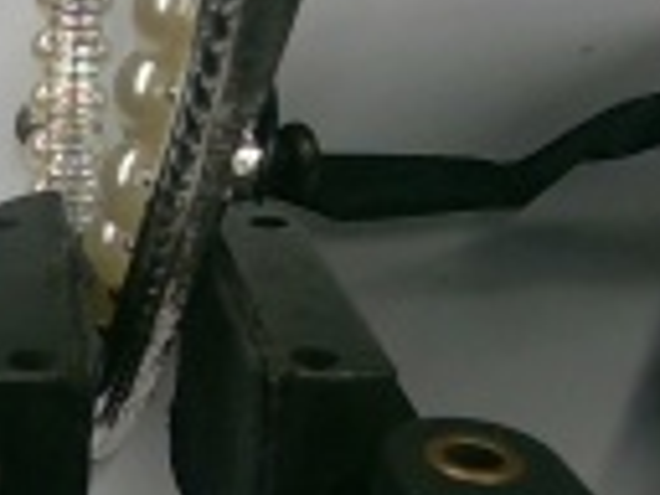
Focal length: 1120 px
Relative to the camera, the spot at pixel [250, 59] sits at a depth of 8 cm.
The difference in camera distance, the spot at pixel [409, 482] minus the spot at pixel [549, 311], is -9 cm.
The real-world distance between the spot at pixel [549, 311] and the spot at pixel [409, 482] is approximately 10 cm.
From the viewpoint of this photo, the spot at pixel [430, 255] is 18 cm away.
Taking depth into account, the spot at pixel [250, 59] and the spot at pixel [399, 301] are 9 cm apart.
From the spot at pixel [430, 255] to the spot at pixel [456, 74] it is 4 cm.
